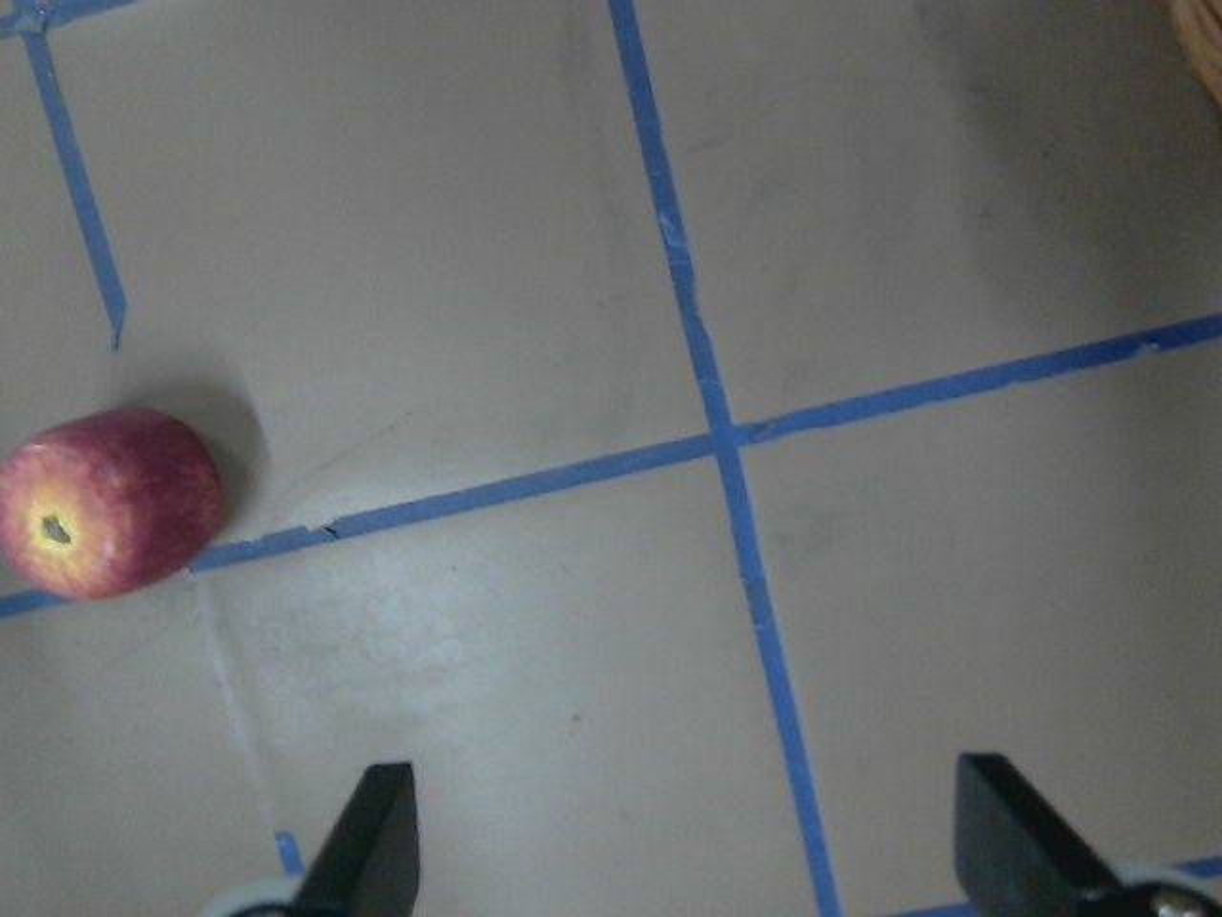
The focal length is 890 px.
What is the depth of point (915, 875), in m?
0.409
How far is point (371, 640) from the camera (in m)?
0.404
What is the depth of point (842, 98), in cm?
35.4
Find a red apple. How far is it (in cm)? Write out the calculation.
Position in the image: (111, 497)
Opposite edges: (76, 420), (138, 586)
Apparent size = √((138 − 76)² + (586 − 420)²) = 177 px
Physical size ≈ 6.9 cm
Distance = focal length × physical size / apparent size = 890 × 6.9 / 177 = 34.7 cm
